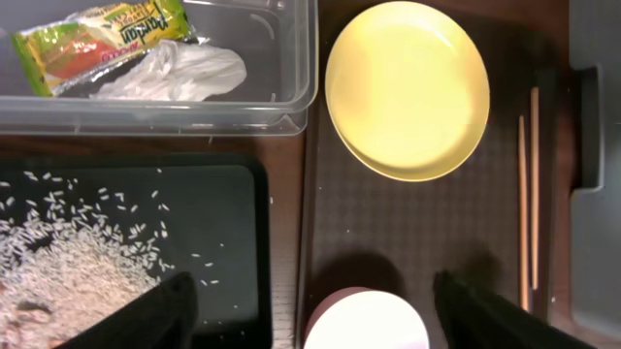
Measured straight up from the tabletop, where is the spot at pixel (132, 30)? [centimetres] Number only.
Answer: 1.9
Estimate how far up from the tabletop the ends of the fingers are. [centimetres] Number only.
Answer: 21.6
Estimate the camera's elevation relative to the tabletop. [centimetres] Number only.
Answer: 31.0
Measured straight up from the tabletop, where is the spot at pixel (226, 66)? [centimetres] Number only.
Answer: 2.8
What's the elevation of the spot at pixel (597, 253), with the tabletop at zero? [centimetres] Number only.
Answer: 2.7
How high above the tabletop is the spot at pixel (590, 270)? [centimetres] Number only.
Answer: 2.0
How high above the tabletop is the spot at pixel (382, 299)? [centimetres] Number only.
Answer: 4.5
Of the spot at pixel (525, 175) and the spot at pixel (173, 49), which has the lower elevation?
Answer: spot at pixel (525, 175)
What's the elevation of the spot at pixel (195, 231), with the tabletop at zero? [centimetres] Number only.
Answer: 0.0
